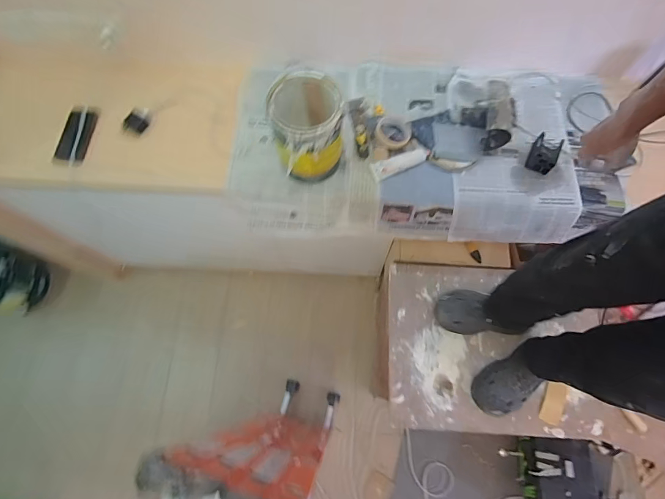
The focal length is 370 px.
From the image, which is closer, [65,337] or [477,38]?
[477,38]

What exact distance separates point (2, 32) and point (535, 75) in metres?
1.431

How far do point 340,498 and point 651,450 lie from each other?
3.428 feet

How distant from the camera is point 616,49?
0.947m

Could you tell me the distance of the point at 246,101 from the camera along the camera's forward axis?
1.006 metres

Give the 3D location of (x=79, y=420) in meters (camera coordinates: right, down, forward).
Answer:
(-1.214, 0.819, 1.806)

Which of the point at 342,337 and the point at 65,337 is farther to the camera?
the point at 65,337

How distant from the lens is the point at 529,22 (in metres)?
0.918

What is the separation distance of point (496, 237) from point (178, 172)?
86.6 cm

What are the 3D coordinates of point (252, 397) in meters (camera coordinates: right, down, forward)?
(-0.449, 0.829, 2.101)

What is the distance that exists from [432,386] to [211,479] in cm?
68.1

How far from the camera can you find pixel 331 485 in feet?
4.781

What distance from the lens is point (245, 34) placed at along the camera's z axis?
974 millimetres

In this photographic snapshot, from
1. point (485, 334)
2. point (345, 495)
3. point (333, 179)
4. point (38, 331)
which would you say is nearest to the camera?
point (333, 179)

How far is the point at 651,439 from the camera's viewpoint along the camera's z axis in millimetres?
1098

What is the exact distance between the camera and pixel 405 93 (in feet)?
3.338

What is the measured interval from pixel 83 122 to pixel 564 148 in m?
1.290

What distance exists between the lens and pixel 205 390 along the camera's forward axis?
2.061 m

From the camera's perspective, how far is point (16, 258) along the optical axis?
5.169 feet

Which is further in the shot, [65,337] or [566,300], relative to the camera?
[65,337]

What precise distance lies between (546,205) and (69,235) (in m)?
1.613

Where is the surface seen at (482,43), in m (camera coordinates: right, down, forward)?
(0.407, -0.557, 0.984)

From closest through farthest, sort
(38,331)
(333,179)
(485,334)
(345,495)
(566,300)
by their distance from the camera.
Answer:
(566,300), (333,179), (485,334), (345,495), (38,331)
